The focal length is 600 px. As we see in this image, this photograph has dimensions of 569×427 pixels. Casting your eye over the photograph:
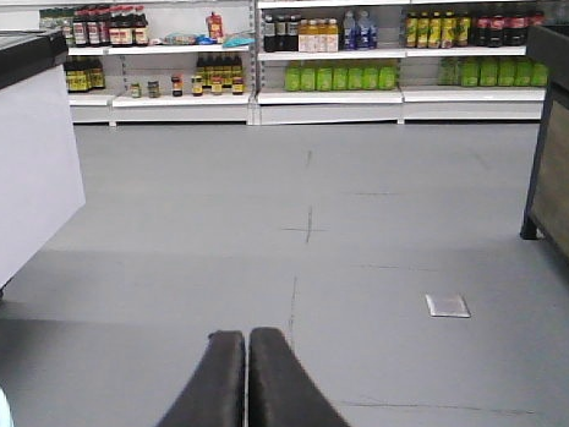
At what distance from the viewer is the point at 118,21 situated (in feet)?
12.461

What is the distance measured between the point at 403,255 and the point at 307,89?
1.991m

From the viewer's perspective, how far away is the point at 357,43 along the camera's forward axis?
12.411 ft

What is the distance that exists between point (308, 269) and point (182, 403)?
203.9 centimetres

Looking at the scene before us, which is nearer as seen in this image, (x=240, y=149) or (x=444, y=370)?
(x=444, y=370)

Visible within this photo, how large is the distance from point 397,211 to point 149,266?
1071 mm

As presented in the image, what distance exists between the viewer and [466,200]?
2687 mm

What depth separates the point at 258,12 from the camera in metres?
3.904

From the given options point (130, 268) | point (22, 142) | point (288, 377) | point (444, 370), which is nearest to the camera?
point (288, 377)

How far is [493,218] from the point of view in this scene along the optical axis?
2.498 metres

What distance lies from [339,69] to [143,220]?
6.262 feet

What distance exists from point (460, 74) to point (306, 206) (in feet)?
5.929

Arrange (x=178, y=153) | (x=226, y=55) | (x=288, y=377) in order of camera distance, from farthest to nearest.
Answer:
1. (x=226, y=55)
2. (x=178, y=153)
3. (x=288, y=377)

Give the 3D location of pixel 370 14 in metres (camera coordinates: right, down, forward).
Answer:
(0.523, -1.232, 3.808)

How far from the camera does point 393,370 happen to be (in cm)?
162.1

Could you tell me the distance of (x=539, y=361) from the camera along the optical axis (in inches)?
65.26

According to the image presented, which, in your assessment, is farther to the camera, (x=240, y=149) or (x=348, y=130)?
(x=348, y=130)

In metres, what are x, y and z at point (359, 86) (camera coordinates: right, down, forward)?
(0.473, -0.815, 3.927)

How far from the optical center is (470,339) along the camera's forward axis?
174.7 cm

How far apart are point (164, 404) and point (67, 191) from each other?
0.675 metres

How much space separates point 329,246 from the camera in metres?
2.282

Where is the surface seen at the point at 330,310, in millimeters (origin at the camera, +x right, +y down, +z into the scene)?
(143, 301, 1883)

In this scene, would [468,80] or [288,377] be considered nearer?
[288,377]
